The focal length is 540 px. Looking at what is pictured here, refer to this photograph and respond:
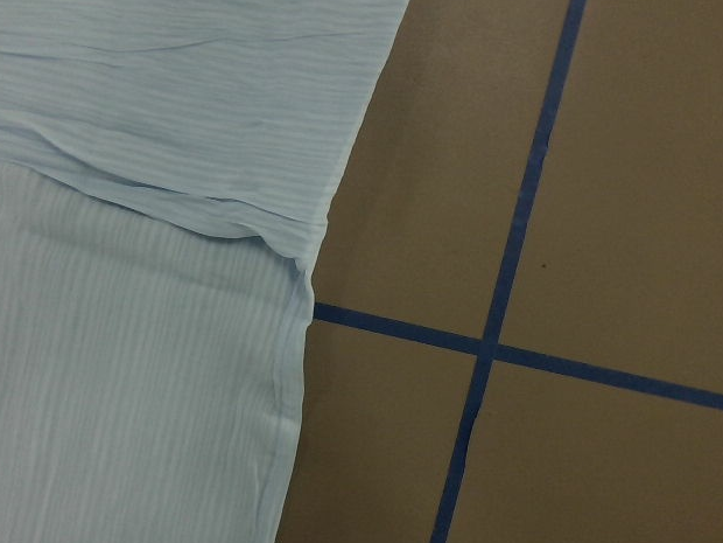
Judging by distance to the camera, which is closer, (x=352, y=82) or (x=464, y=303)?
(x=352, y=82)

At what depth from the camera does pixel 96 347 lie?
0.986ft

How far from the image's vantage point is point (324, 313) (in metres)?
0.313

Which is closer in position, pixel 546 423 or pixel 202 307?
pixel 202 307

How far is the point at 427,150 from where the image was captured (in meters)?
0.313

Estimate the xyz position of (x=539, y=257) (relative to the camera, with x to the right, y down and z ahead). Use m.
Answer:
(0.106, -0.008, 0.321)

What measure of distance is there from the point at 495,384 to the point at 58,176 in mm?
274

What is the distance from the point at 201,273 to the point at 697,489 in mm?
331

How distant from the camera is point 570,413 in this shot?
1.074 ft

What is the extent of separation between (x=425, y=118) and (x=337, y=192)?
0.217 ft

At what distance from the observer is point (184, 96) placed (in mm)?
298

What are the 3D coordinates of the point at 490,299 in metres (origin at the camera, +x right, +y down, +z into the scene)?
(0.076, 0.017, 0.320)

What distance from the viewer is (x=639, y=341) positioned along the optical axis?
32.9cm

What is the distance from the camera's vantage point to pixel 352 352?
0.315 meters

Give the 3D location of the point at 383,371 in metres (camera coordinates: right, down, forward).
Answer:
(0.013, 0.059, 0.317)

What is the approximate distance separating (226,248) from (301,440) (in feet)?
0.392

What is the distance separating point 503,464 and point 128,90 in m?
0.305

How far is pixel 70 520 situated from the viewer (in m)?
0.305

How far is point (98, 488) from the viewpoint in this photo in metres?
0.305

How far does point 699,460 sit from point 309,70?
1.094ft
